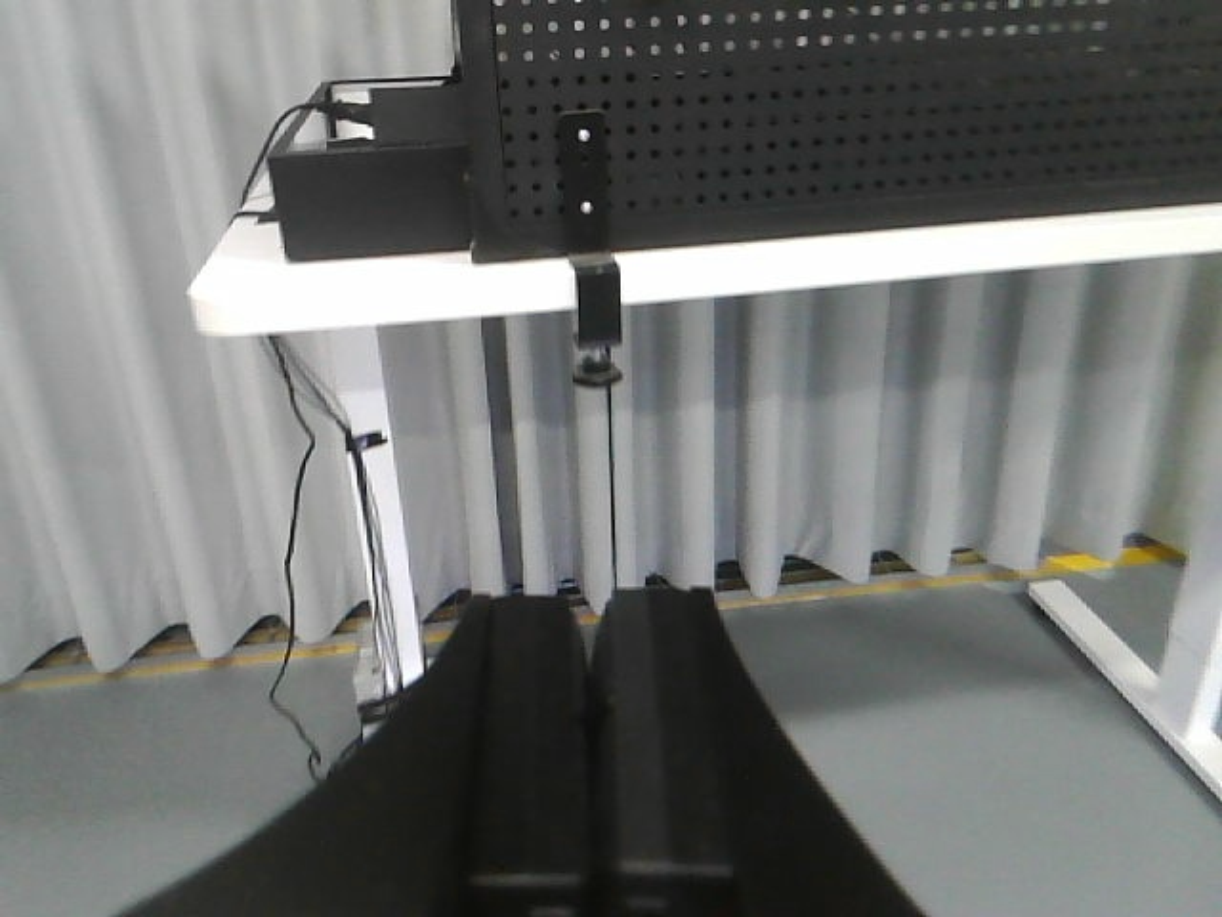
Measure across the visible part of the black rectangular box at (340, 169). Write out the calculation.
Actual size ≈ 12.8 cm
Edges: (270, 174), (466, 162)
Size in pixels = √((466 - 270)² + (174 - 162)²) = 196 px
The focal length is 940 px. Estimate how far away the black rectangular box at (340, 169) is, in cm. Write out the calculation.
Distance from the camera = focal length × actual size / size in pixels = 940 × 12.8 / 196 = 61.4 cm
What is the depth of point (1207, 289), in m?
1.54
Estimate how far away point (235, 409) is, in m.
1.41
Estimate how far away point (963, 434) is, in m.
1.58
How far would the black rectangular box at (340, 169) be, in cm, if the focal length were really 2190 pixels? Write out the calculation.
Distance from the camera = focal length × actual size / size in pixels = 2190 × 12.8 / 196 = 143.0 cm
